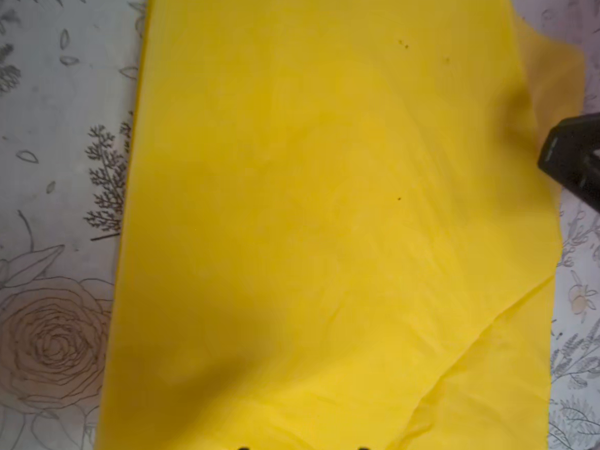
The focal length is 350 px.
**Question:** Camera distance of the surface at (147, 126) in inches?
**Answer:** approximately 4.5 in

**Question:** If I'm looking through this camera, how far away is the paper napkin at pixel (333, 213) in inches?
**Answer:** approximately 5.4 in

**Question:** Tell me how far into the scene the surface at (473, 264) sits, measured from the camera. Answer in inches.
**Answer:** approximately 6.3 in

